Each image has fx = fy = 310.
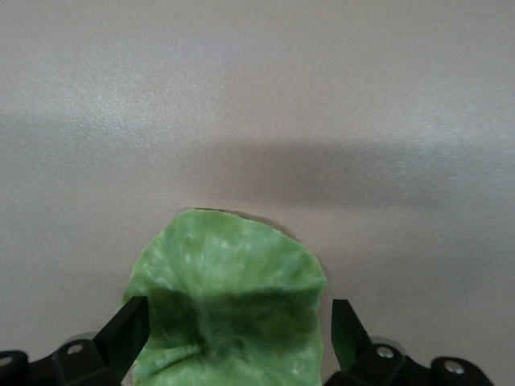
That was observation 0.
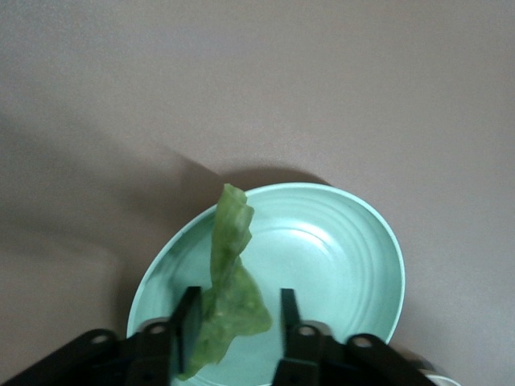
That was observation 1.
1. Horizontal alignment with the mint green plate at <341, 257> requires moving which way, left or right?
right
